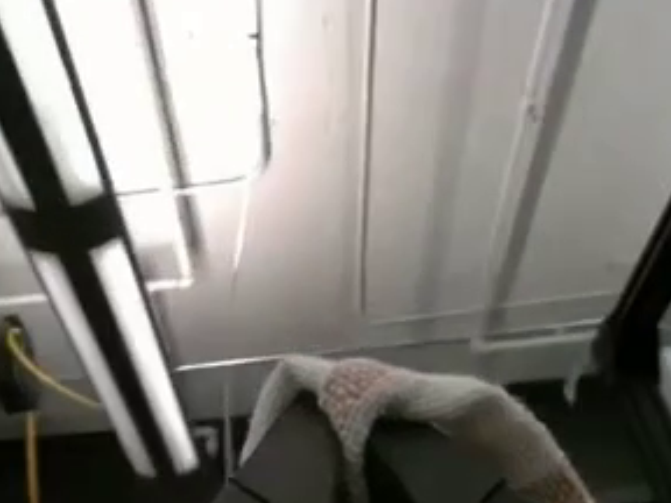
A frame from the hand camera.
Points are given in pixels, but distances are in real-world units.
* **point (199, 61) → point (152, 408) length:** 0.94 m
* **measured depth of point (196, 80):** 2.08 m
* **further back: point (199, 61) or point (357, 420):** point (199, 61)
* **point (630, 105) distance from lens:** 2.29 m
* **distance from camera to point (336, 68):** 2.10 m
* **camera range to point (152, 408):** 1.92 m
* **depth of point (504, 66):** 2.16 m
